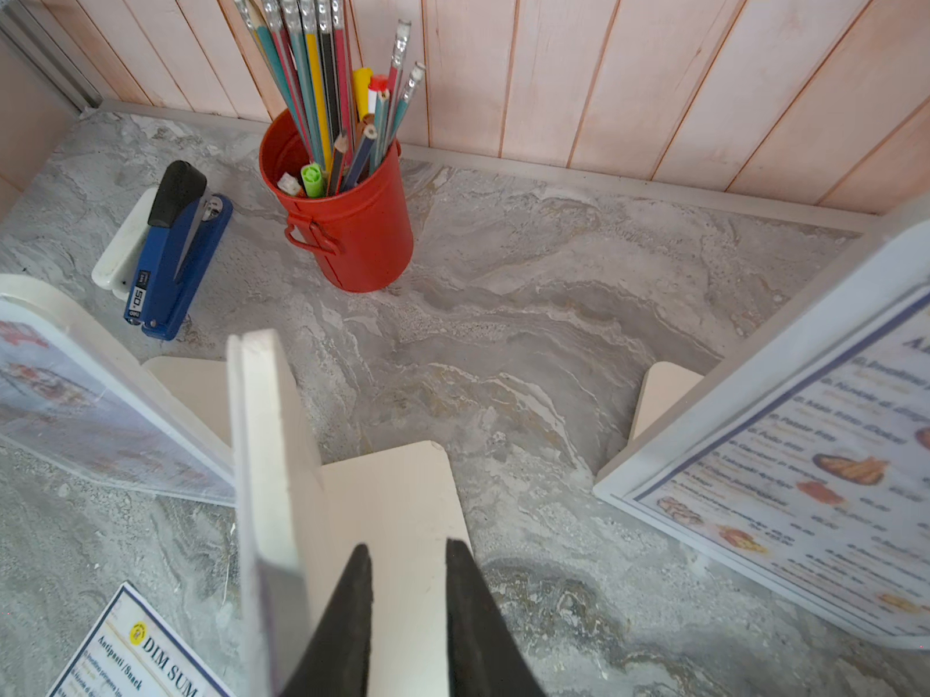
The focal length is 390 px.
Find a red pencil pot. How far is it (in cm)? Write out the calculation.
Pixel: (355, 236)
Edges: (283, 208), (403, 189)
Span in the image = sqrt((403 - 283)^2 + (208 - 189)^2) = 121 px
True span ≈ 8.6 cm
Distance from the camera = focal length * true span / span in the image = 390 * 8.6 / 121 = 27.7 cm
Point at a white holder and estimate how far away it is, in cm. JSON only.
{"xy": [58, 309], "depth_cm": 13.4}
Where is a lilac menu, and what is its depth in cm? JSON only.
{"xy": [15, 390], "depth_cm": 18.3}
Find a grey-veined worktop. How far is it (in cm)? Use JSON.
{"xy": [541, 315], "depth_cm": 32.5}
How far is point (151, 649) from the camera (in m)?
0.28
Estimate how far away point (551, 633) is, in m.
0.25
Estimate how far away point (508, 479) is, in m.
0.28
